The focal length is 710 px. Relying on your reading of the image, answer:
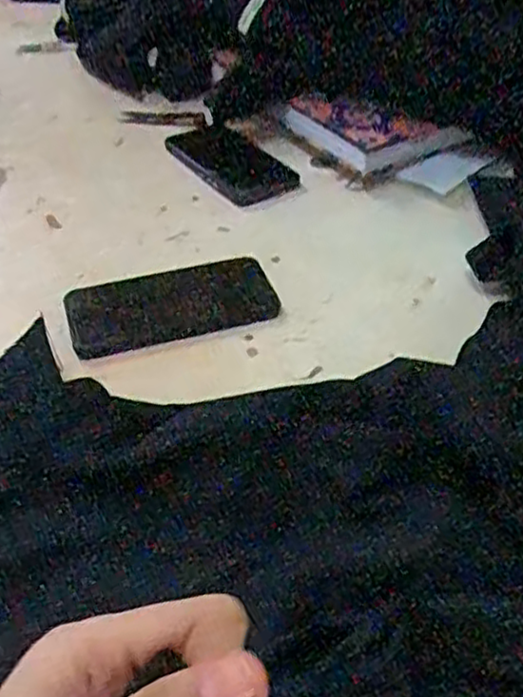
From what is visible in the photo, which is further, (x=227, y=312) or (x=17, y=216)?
(x=17, y=216)

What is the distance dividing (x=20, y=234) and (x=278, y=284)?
248 millimetres

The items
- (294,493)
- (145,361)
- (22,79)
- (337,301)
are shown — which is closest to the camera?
(294,493)

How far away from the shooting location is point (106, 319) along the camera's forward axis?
555 millimetres

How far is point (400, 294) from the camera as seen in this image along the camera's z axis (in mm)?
601

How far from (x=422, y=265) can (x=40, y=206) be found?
366 mm

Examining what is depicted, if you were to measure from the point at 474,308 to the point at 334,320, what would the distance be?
113 millimetres

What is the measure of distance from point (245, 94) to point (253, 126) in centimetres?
4.3

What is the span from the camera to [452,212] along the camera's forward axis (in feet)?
2.252

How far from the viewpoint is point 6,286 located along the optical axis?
0.616 metres

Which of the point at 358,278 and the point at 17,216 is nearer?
the point at 358,278

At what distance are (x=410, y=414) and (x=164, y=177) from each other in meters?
0.420

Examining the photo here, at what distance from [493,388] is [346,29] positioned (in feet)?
1.822

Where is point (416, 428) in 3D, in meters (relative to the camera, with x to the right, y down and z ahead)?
(0.088, 0.046, 0.407)

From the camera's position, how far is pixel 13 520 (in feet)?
1.341

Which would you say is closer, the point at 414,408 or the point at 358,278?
the point at 414,408

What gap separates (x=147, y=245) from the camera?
671mm

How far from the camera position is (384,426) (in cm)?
41.2

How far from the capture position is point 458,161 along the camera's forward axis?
72.6 cm

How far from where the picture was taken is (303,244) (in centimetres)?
66.4

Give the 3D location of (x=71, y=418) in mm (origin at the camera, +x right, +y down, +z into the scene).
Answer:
(-120, 45, 451)

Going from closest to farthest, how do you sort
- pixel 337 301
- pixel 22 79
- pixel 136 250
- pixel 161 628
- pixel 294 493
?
1. pixel 161 628
2. pixel 294 493
3. pixel 337 301
4. pixel 136 250
5. pixel 22 79

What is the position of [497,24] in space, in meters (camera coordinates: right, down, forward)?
(0.268, -0.366, 0.831)
